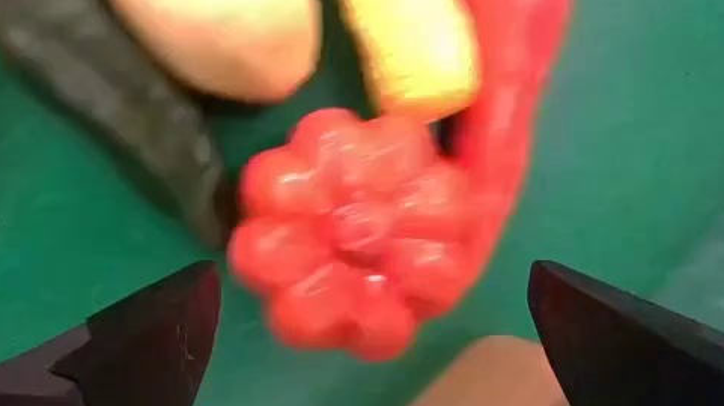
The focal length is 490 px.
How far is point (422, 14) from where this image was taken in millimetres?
164

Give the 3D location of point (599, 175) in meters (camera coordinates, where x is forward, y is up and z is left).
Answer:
(0.214, 0.012, -0.102)

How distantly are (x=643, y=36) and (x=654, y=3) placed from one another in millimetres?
15

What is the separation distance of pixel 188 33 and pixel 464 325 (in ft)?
0.501

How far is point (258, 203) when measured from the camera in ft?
0.471

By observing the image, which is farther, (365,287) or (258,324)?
(258,324)

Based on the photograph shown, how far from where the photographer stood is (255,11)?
0.143 metres

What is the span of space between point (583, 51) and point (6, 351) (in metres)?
0.262

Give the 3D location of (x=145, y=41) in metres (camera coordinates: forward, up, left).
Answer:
(0.147, 0.050, 0.067)

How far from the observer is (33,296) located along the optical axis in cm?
17.9

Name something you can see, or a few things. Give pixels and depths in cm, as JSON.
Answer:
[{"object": "red carrot", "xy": [512, 77], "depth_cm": 17.7}, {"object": "dark green cucumber", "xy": [92, 62], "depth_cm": 14.9}, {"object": "bumpy red fruit", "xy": [355, 233], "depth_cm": 13.8}]

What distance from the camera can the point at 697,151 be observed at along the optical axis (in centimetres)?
22.1

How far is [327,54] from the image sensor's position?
0.193 metres

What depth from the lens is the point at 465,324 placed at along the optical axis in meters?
0.206

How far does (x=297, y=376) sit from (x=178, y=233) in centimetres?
7.4

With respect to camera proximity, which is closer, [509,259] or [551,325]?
[551,325]

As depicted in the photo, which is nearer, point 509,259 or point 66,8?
point 66,8

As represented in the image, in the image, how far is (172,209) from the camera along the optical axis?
16.7 centimetres
